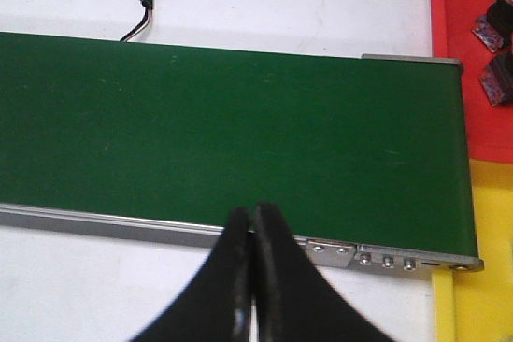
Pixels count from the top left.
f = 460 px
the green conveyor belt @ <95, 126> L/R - Left.
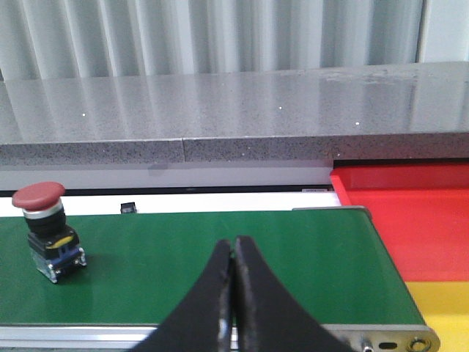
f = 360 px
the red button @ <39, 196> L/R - Left.
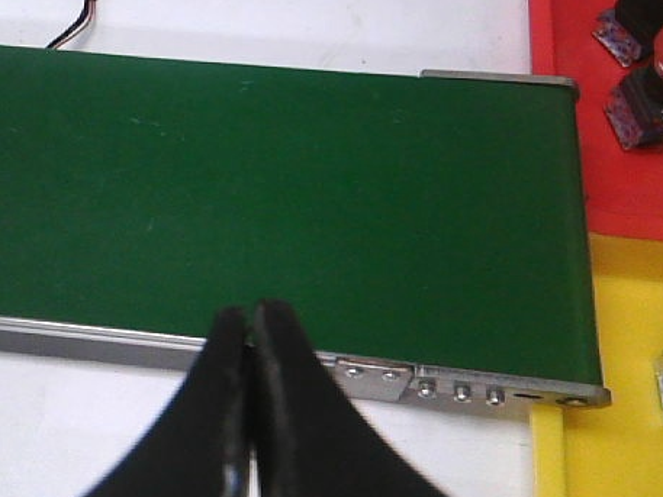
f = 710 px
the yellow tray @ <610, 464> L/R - Right.
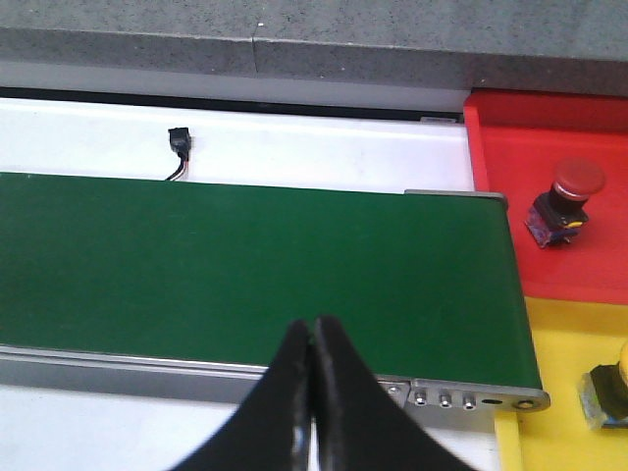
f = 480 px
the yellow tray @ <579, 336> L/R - Right.
